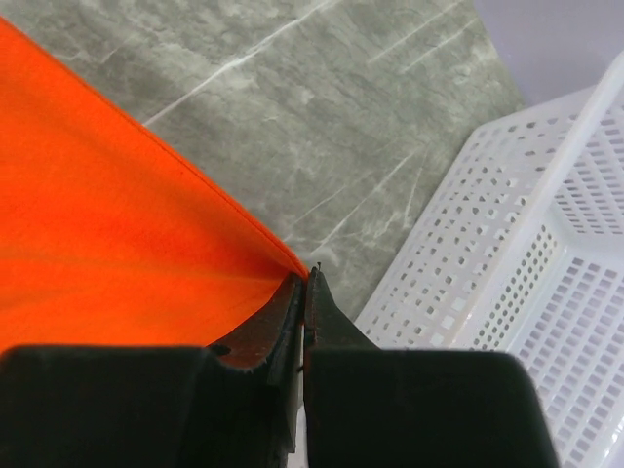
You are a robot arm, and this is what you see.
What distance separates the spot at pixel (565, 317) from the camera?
Roughly 363 mm
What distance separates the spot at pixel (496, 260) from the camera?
Roughly 174 mm
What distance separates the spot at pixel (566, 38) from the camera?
Roughly 244 mm
